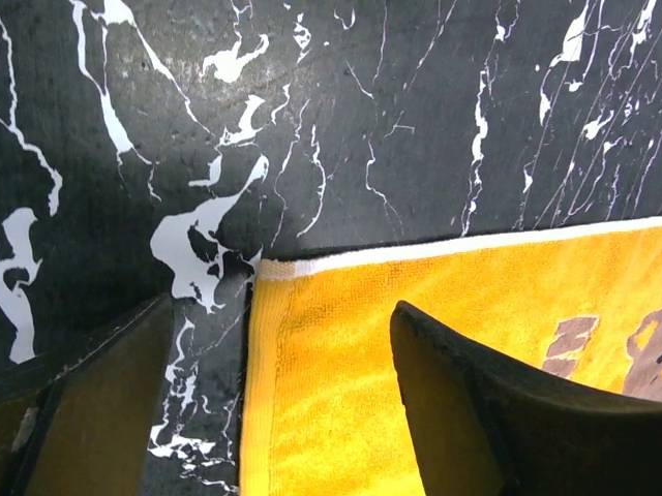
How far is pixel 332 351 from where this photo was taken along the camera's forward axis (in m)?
0.194

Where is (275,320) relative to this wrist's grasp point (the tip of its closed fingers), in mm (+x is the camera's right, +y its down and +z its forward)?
(-4, 8, 25)

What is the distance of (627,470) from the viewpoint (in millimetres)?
52

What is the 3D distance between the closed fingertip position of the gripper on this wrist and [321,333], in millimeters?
44

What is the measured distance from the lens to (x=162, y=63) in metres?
0.124

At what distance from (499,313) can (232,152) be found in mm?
171

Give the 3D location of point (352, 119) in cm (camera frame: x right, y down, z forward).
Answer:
(0.7, -4.6, 16.2)

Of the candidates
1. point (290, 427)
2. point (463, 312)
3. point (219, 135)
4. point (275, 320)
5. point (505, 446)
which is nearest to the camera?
point (505, 446)

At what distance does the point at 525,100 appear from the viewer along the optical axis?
20.3 centimetres

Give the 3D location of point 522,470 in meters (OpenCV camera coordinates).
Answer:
(0.028, 0.032, 0.067)

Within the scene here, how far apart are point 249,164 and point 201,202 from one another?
20mm

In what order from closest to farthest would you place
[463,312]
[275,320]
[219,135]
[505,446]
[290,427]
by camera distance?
[505,446]
[219,135]
[275,320]
[290,427]
[463,312]

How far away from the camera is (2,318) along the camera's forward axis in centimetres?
12.3

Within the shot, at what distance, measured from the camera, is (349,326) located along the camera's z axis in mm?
194

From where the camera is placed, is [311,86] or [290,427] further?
[290,427]

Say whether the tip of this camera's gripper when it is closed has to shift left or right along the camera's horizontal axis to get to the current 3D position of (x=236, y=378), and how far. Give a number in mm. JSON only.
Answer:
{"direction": "left", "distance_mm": 20}

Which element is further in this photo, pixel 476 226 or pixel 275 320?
pixel 476 226

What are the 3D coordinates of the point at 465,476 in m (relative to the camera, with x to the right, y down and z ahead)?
(0.026, 0.044, 0.087)

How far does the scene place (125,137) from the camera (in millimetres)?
125

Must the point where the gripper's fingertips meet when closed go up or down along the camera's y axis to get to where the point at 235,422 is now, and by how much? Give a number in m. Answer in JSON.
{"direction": "down", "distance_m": 0.052}

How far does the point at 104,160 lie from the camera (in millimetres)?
124

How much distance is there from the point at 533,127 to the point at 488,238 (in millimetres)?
53

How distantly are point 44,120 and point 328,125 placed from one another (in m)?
0.089

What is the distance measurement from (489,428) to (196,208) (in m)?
0.106

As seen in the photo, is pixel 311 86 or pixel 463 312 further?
pixel 463 312

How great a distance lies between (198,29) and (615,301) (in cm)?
30.0

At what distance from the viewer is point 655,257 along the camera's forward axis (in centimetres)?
31.1
